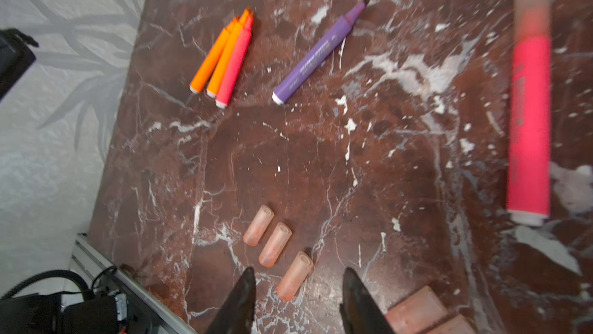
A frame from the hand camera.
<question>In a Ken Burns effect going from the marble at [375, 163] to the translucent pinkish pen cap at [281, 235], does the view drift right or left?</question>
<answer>left</answer>
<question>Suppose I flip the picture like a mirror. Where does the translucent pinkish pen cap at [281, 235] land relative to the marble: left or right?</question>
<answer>right</answer>
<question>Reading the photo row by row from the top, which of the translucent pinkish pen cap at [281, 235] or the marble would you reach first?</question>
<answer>the marble</answer>
